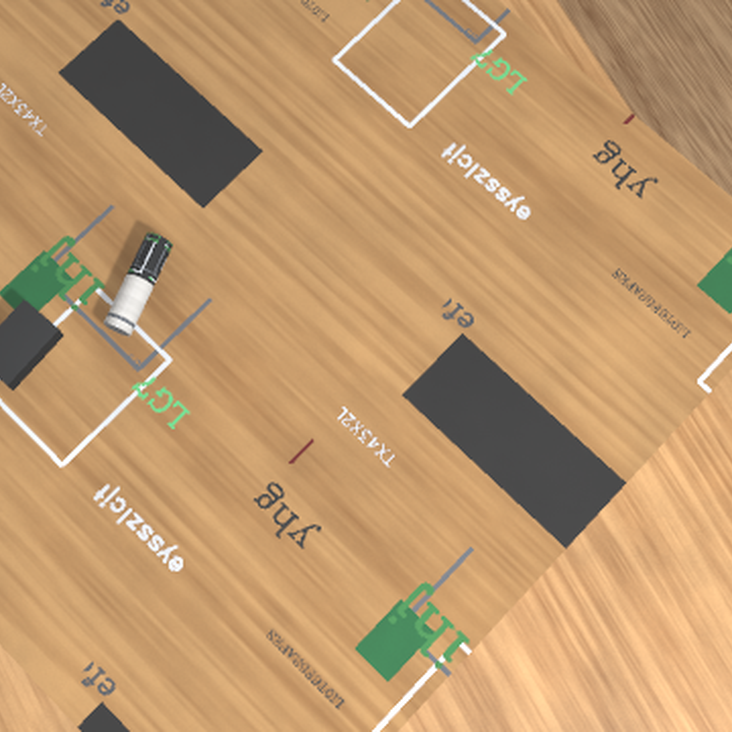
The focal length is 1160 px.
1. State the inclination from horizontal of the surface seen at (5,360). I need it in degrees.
1 deg
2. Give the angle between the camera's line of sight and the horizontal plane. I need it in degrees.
76 deg
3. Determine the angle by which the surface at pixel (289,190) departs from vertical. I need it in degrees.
90 deg
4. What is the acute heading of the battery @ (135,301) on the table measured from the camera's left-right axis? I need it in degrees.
68 deg
